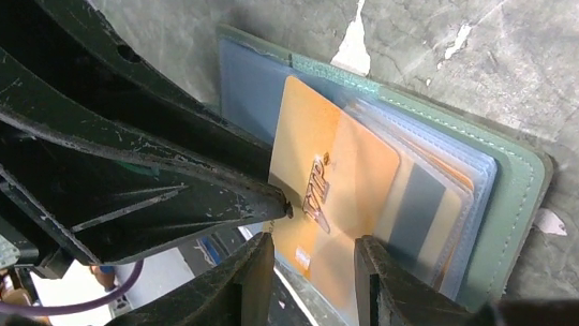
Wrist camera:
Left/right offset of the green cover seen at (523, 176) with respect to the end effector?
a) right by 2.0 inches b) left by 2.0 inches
a
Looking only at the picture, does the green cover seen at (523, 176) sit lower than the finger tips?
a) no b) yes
a
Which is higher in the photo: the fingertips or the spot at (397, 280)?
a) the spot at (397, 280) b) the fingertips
b
